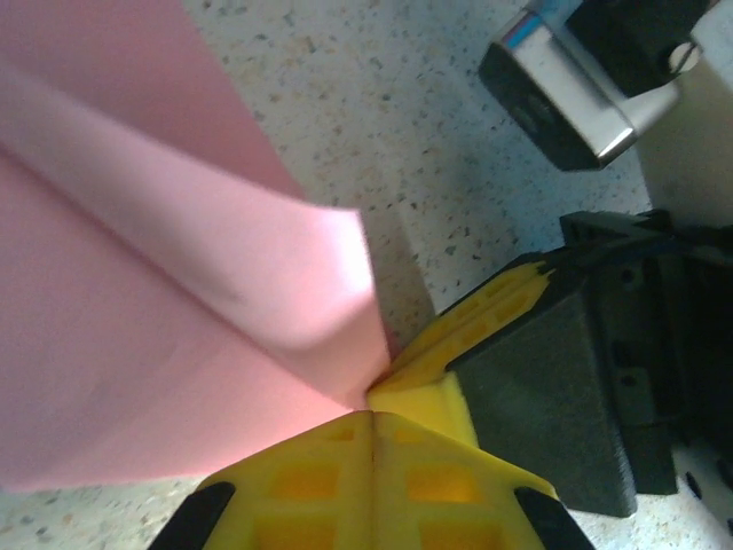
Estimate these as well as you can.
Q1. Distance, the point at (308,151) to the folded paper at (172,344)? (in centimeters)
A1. Approx. 6.4 cm

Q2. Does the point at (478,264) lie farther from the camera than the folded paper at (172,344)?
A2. Yes

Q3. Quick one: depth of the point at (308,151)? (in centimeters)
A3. Approx. 12.9 cm

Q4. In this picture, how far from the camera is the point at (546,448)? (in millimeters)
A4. Approx. 105 mm

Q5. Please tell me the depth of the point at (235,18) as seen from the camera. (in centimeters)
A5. Approx. 11.8 cm

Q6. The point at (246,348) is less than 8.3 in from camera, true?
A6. Yes

